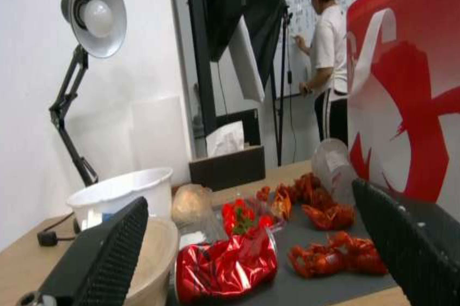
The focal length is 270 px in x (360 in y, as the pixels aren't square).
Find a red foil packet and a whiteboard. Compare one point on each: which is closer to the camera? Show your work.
Red foil packet: at (221, 270), depth ≈ 33.7 cm
Whiteboard: at (303, 17), depth ≈ 252.3 cm
Compare the depths: 33.7 < 252.3
Closer: red foil packet
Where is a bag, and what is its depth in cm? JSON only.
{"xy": [417, 30], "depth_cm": 37.2}
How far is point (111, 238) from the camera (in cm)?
9.0
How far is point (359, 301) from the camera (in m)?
0.289
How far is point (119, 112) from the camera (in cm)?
82.6
